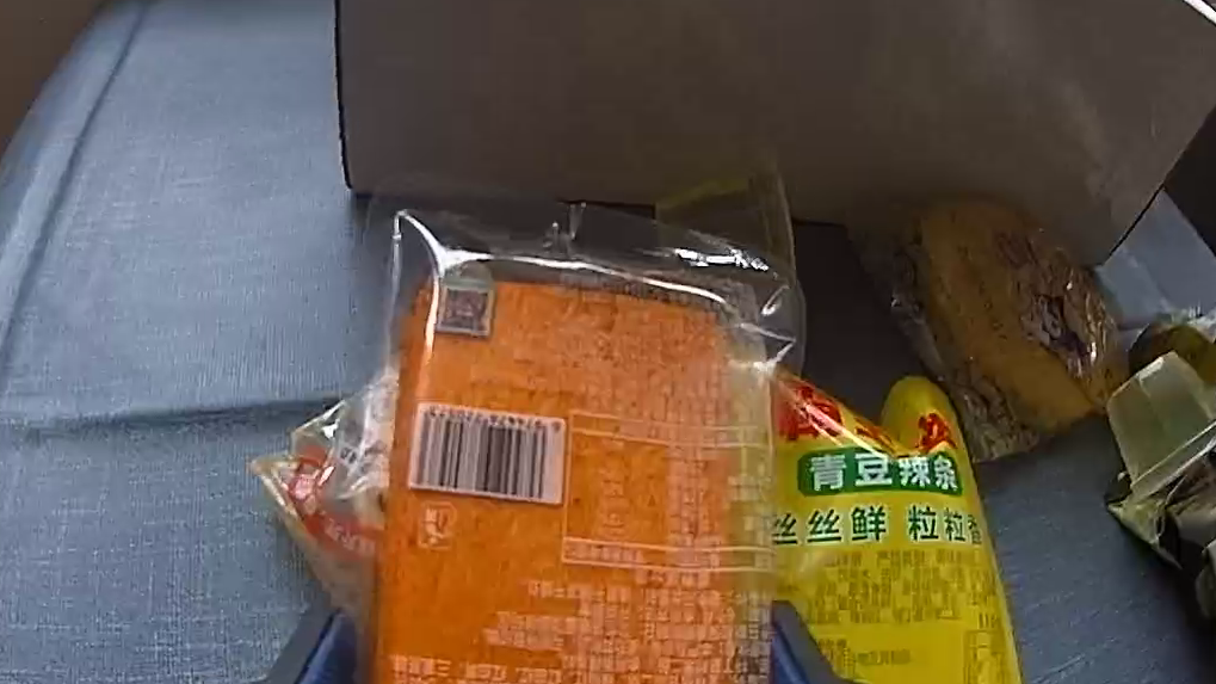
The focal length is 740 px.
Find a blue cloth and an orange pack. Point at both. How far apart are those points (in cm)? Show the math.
Blue cloth: pixel (91, 315), depth ≈ 15.7 cm
Orange pack: pixel (568, 614), depth ≈ 10.4 cm
Difference in the image plane ≈ 13.1 cm
Depth difference = 15.7 - 10.4 = 5.3 cm
Total distance = sqrt(difference in the image plane^2 + depth difference^2) = sqrt(13.1^2 + 5.3^2) = 14.1 cm
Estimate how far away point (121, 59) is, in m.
0.23
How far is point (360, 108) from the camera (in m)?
0.17
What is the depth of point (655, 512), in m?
0.11
